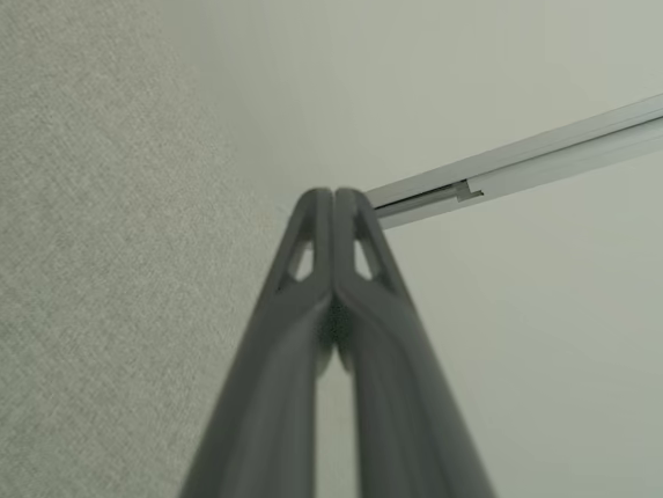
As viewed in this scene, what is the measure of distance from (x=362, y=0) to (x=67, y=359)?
1.583ft

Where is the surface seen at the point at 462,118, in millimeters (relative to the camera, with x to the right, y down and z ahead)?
(149, -148, 629)

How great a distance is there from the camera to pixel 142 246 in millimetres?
264

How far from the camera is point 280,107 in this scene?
0.655 metres

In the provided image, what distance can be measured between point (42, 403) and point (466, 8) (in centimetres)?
52.6

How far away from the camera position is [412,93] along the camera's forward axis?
0.619m

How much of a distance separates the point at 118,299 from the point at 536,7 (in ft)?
1.654

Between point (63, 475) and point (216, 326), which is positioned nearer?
point (63, 475)

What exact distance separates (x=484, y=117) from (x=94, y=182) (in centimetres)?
48.3

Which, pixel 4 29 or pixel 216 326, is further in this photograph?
pixel 216 326

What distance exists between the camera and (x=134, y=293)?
0.250 m

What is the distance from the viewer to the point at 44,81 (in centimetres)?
23.4

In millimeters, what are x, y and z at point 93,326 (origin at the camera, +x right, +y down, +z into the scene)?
(-91, 29, 225)

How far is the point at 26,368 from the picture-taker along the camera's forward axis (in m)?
0.195

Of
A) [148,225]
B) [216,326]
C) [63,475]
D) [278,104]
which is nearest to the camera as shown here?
[63,475]

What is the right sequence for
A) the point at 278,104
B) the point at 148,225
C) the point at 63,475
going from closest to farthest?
the point at 63,475, the point at 148,225, the point at 278,104

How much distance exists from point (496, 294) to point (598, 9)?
36.4 centimetres

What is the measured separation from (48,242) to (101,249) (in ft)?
0.084

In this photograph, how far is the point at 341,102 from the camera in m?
0.638

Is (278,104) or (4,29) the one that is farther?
(278,104)

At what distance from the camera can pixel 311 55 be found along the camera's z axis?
60.9 cm

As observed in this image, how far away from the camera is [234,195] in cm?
36.3

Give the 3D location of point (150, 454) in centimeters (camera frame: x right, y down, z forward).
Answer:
(-7.0, 8.0, 23.6)
